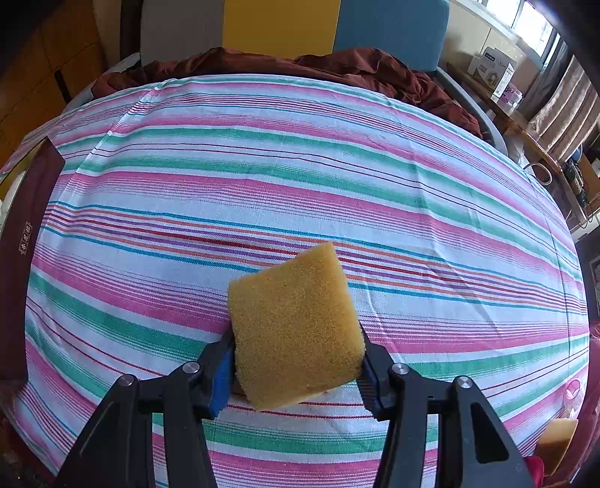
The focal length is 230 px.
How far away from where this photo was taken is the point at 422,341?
127 millimetres

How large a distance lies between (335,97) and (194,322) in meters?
0.28

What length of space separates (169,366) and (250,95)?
277mm

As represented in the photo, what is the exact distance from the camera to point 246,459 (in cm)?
8.9

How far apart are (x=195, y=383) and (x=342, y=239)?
0.12 meters

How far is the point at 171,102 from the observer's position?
0.675ft

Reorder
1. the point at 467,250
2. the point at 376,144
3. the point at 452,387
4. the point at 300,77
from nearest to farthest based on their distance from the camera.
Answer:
the point at 452,387
the point at 467,250
the point at 376,144
the point at 300,77

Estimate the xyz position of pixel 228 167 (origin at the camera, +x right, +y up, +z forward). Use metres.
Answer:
(-0.052, 0.075, 0.166)

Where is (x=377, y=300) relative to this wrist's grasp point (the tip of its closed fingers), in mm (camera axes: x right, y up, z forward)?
(50, 13, 7)

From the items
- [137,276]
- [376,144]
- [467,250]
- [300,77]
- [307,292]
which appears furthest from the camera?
[300,77]

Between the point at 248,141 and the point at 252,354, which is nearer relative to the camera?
the point at 252,354

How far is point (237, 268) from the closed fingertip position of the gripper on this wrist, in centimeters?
4.9

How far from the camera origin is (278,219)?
151 millimetres

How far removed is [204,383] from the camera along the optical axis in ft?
0.23

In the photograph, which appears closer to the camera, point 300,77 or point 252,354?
point 252,354

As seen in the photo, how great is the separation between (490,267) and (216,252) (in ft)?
0.75

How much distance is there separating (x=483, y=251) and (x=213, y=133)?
275 millimetres

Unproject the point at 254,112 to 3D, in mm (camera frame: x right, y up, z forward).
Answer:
(-43, 156, 201)

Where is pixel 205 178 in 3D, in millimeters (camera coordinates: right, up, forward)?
(-68, 64, 159)

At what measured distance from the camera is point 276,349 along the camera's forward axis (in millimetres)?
89

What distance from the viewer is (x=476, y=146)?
24.3 cm

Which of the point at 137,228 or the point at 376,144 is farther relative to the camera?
the point at 376,144

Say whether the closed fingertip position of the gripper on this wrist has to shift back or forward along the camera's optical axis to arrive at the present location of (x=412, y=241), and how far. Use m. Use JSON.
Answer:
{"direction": "forward", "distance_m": 0.028}

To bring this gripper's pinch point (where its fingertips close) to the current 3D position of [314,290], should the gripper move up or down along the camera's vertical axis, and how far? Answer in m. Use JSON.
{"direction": "up", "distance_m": 0.025}

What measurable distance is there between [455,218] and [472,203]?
0.05 meters

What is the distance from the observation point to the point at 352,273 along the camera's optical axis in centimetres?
14.2

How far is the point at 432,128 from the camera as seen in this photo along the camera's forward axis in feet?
0.77
